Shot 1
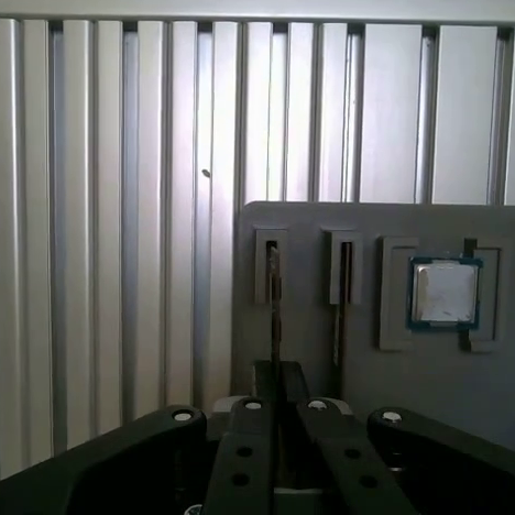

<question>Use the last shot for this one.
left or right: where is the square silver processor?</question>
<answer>right</answer>
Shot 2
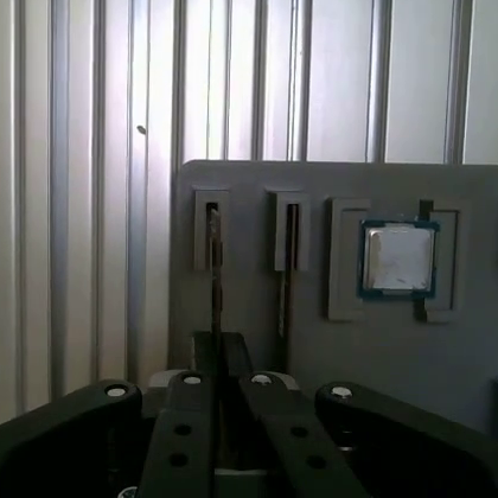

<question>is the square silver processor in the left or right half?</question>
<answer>right</answer>
